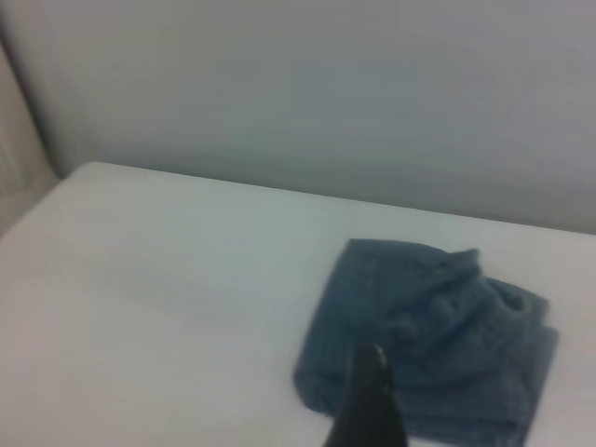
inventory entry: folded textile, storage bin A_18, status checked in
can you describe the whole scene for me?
a dark blue-grey piece of cloth lies loosely folded on a plain white surface, with a grey wall or panel behind it. a dark, blurry gripper part pokes in from the bottom edge. there's not much else around.
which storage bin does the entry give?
bin A_18
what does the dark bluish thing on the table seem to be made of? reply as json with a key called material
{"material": "fabric"}
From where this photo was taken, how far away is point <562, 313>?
About 71.3 cm
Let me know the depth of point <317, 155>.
About 98.4 cm
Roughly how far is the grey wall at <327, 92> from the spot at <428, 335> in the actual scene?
About 42.6 cm
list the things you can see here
a folded dark blue cloth, a white surface, a grey wall or panel, and part of a dark gripper.
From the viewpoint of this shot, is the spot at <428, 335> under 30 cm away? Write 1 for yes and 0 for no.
0
